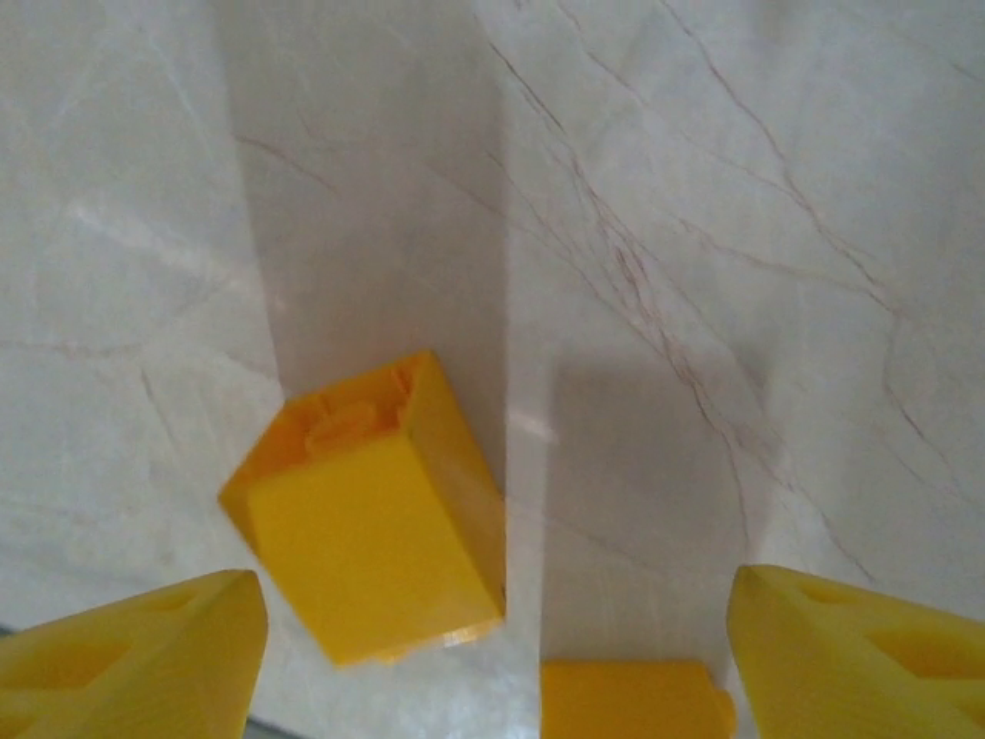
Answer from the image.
sideways alignment to the yellow brick near (363, 499) ... 0.7 inches left
